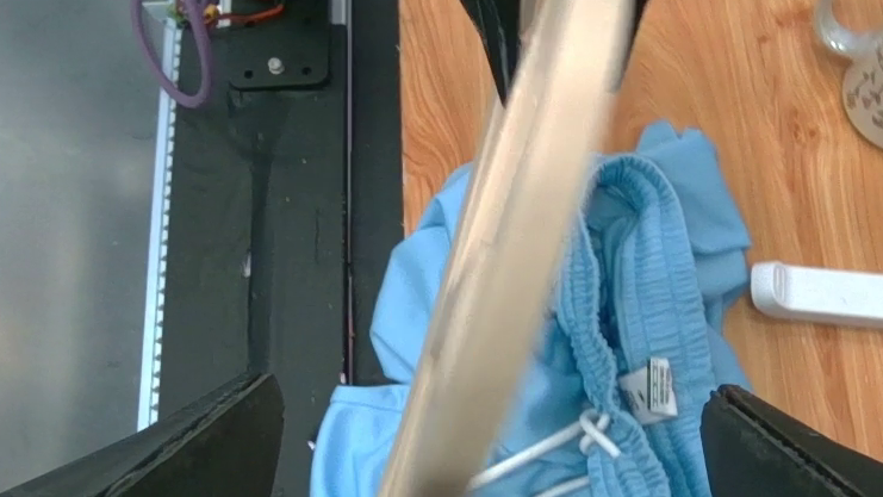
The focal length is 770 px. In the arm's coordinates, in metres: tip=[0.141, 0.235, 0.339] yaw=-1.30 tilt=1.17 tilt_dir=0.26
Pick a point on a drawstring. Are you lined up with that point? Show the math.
Drawstring: pixel (588, 427)
Going straight down, the gripper lands at: (483, 494)
Offset right in the image ≈ 0.057 m
Offset up in the image ≈ 0.035 m
Image right, in the arm's axes = (cos(yaw), sin(yaw)) = (cos(-1.30), sin(-1.30)) = (0.267, -0.964)
Image up, in the arm's axes = (-sin(yaw), cos(yaw)) = (0.964, 0.267)
Move = offset right × image right + offset up × image up = 0.057 × (0.267, -0.964) + 0.035 × (0.964, 0.267) = (0.049, -0.046) m
Target = tip + move = (0.141, 0.235) + (0.049, -0.046) = (0.190, 0.189) m
Length of the move = √(0.049² + (-0.046)²) = 0.067 m
Lined up (within 0.02 m)? 0.067 ≥ 0.02, so no
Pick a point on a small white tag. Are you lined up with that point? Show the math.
Small white tag: pixel (646, 385)
Going straight down, the gripper lands at: (483, 494)
Offset right in the image ≈ 0.090 m
Offset up in the image ≈ 0.057 m
Image right, in the arm's axes = (cos(yaw), sin(yaw)) = (cos(-1.30), sin(-1.30)) = (0.267, -0.964)
Image up, in the arm's axes = (-sin(yaw), cos(yaw)) = (0.964, 0.267)
Move = offset right × image right + offset up × image up = 0.090 × (0.267, -0.964) + 0.057 × (0.964, 0.267) = (0.079, -0.072) m
Target = tip + move = (0.141, 0.235) + (0.079, -0.072) = (0.220, 0.163) m
Length of the move = √(0.079² + (-0.072)²) = 0.107 m
Lined up (within 0.02 m)? 0.107 ≥ 0.02, so no
